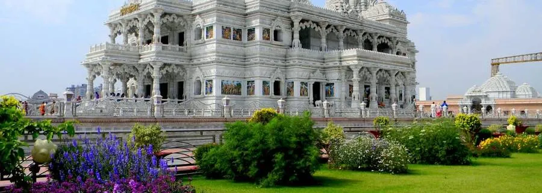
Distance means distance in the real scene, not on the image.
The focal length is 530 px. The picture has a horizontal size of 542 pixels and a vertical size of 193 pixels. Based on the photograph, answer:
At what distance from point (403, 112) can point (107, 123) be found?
24884 mm

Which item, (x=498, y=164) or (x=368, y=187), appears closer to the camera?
(x=368, y=187)

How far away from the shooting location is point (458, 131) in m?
17.7

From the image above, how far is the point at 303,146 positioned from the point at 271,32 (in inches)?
1118

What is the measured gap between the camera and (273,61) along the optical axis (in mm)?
39188

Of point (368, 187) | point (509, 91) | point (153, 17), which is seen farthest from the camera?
point (509, 91)

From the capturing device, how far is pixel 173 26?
41438 millimetres

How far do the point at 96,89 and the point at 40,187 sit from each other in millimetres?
37784

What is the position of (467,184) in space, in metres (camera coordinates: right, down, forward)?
(4.47, 2.00, 12.06)

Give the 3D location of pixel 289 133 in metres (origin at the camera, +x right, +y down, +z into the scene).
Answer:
(0.43, 0.83, 11.91)

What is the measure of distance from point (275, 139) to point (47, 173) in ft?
16.7

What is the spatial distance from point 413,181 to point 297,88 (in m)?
27.5

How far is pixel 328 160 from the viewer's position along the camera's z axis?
51.7ft

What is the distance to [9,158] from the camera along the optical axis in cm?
746

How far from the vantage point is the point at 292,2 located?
135 feet

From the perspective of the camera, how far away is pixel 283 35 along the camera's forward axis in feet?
134

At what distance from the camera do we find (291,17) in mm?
40906

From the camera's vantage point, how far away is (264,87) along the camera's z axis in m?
38.6

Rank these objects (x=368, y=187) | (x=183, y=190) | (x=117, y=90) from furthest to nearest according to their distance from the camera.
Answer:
(x=117, y=90)
(x=368, y=187)
(x=183, y=190)

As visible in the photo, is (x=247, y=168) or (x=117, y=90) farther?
(x=117, y=90)

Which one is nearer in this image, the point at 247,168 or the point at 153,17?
the point at 247,168

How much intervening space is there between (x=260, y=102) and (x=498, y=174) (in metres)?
24.5

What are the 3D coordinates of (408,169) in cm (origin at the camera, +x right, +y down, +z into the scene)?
(390, 207, 1505)
